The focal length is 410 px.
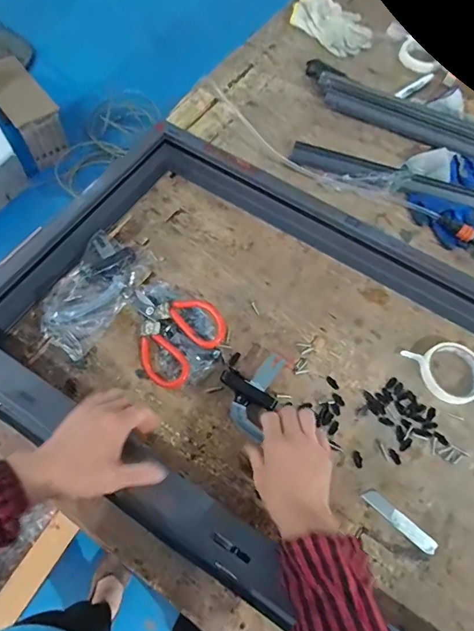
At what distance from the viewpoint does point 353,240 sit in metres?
0.69

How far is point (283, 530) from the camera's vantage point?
0.41 m

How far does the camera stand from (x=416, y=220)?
76.0cm

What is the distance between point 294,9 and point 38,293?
890mm

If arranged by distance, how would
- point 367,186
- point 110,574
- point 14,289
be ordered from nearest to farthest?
point 14,289, point 367,186, point 110,574

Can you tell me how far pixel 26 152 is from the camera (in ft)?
5.34

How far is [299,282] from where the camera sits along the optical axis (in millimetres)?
684

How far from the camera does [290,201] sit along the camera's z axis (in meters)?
0.71

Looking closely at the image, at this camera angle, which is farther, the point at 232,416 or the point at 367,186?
the point at 367,186

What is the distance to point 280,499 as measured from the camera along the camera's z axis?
0.43 meters

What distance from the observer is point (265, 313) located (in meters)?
0.66

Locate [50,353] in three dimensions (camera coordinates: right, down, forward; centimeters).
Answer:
(-28.0, 5.7, 61.3)

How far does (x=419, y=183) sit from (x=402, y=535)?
580mm

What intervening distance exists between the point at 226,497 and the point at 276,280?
0.34 m

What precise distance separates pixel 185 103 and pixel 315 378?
63.4cm

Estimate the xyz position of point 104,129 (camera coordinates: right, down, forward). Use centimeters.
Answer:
(-58.3, -82.0, 177.5)

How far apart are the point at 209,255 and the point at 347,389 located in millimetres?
314

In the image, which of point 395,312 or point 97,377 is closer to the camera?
point 97,377

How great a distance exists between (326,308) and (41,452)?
1.488 ft

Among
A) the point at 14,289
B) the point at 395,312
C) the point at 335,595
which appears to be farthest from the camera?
the point at 395,312

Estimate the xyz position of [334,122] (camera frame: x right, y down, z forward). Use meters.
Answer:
(0.206, -0.410, 0.855)

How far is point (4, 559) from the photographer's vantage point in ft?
3.57

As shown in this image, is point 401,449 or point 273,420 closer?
point 273,420
